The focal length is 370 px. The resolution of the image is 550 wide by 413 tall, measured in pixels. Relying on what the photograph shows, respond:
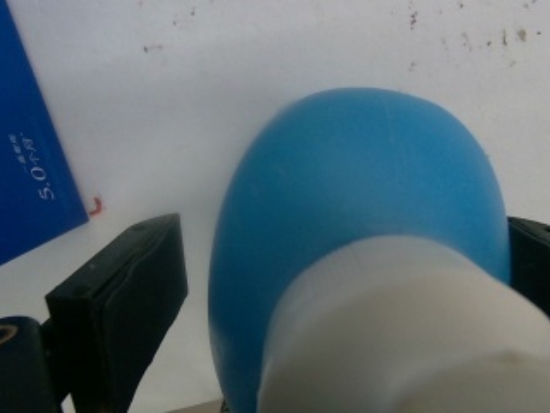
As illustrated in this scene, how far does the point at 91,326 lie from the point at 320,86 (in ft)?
0.575

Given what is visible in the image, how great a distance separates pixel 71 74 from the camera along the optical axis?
0.207 m

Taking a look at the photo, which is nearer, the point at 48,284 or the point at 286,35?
the point at 286,35

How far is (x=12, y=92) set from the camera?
7.30 inches

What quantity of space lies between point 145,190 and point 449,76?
18.6cm

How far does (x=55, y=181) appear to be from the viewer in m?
0.202

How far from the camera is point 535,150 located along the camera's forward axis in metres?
0.214

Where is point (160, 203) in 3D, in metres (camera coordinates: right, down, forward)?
(-0.066, -0.002, 0.223)

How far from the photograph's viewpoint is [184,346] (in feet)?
0.803

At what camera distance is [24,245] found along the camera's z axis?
0.172 m

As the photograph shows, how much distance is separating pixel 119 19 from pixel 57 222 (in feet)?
0.361

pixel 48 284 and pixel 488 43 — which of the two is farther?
pixel 48 284

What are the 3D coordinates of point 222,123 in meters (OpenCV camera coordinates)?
(-0.029, -0.047, 0.212)

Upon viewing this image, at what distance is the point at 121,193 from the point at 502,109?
0.746 feet

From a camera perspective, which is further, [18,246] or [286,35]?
[286,35]

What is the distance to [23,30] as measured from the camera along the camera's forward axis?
0.202m

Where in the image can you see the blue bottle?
[361, 224]

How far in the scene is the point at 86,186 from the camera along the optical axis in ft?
0.723
